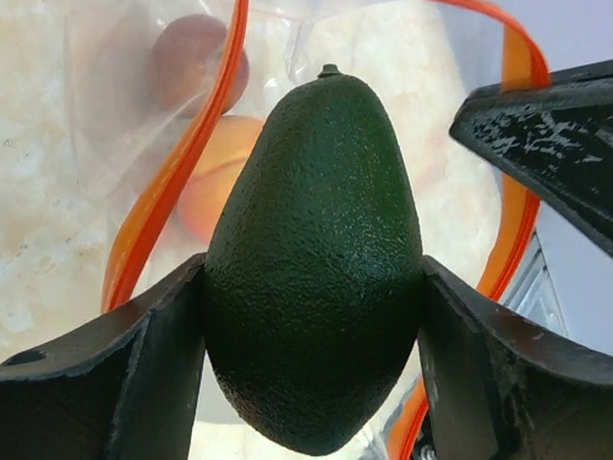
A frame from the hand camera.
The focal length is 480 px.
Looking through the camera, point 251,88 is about 36.7 centimeters away.
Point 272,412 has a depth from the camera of 11.4 centimeters.
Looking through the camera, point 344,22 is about 45.2 centimeters away.
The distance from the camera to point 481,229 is 60.0 centimeters.
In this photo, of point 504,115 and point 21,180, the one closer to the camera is point 504,115.
